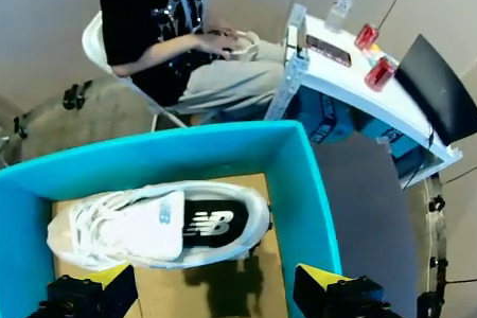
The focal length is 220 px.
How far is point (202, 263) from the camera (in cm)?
21.5
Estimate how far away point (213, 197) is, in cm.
26.8
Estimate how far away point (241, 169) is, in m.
0.310
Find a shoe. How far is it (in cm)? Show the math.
Pixel: (180, 225)
Edge pixels: (157, 185), (160, 267)
Size in the image = √((160 - 157)² + (267 - 185)²) = 82 px
Actual size ≈ 7.9 cm
Depth = focal length × actual size / size in the image = 220 × 7.9 / 82 = 21.2 cm
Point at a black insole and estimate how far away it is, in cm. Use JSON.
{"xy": [213, 222], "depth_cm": 26.8}
